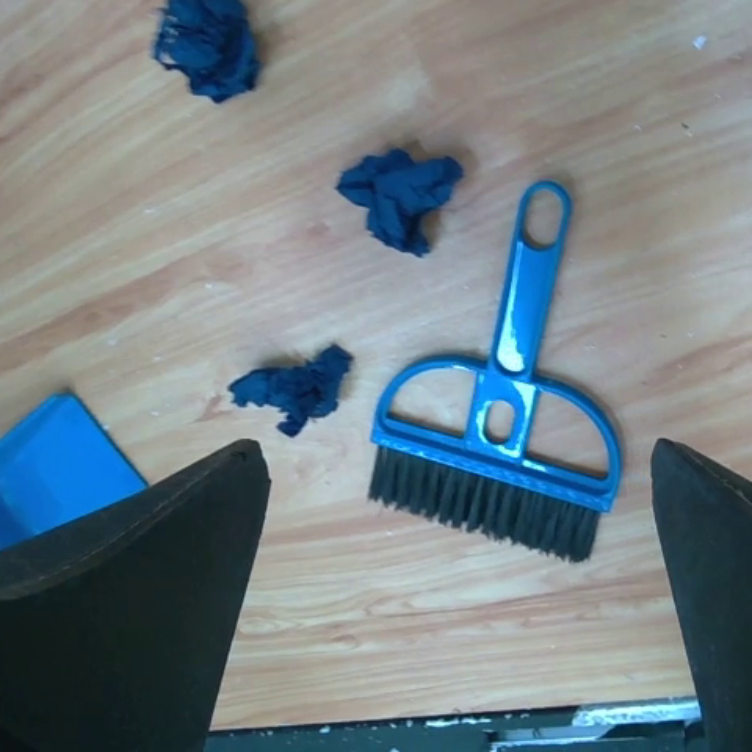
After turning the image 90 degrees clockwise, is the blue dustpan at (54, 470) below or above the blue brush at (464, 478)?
above
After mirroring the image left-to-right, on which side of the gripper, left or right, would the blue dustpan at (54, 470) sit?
right
